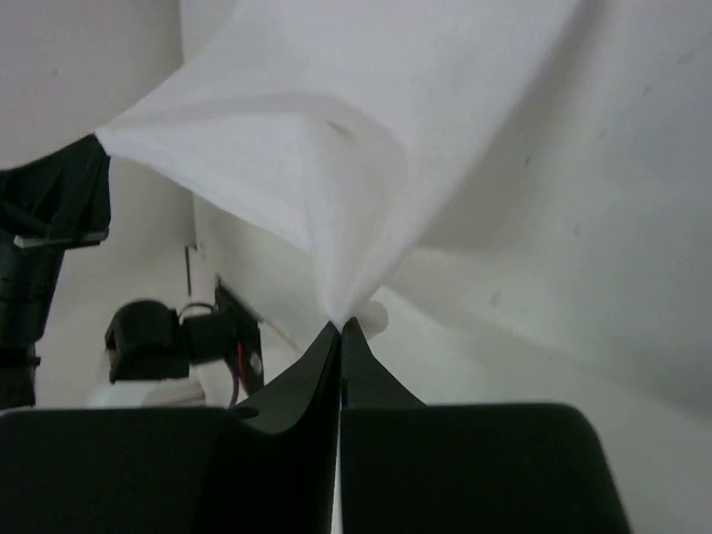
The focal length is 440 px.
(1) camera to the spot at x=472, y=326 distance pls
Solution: Looks like 21 centimetres.
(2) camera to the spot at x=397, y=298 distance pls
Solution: Looks like 26 centimetres.
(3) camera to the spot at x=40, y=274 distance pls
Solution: Looks like 36 centimetres.
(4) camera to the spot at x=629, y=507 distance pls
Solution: Looks like 15 centimetres.
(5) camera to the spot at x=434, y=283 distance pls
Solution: Looks like 23 centimetres.
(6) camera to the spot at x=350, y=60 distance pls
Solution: Looks like 26 centimetres.
